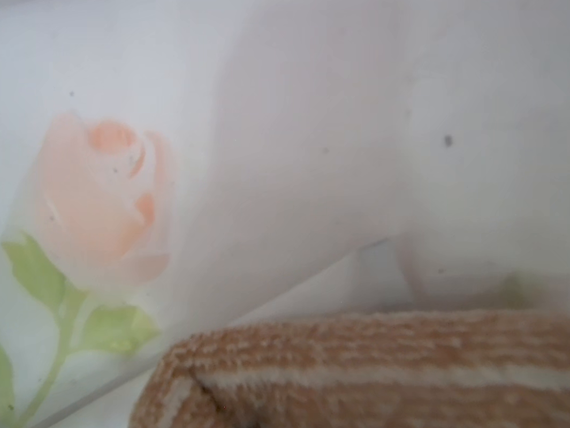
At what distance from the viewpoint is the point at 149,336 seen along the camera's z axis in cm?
10.3

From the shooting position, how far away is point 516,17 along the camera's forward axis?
0.264 feet

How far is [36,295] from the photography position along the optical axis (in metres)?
0.101

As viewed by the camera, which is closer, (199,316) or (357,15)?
(357,15)

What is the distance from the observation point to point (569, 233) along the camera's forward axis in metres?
0.091

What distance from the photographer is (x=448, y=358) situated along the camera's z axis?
0.244 ft

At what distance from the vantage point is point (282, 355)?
7.8 centimetres

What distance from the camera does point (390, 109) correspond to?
0.278 ft

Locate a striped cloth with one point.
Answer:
(460,408)

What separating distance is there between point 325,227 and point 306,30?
4.1cm

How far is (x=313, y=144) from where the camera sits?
87 millimetres

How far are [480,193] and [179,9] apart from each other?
0.076m

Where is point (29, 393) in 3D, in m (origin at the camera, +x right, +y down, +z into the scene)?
(-0.093, 0.061, 0.113)

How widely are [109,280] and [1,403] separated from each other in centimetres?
7.5

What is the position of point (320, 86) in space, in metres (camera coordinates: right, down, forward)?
(0.007, -0.026, 0.084)

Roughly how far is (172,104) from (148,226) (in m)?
0.031
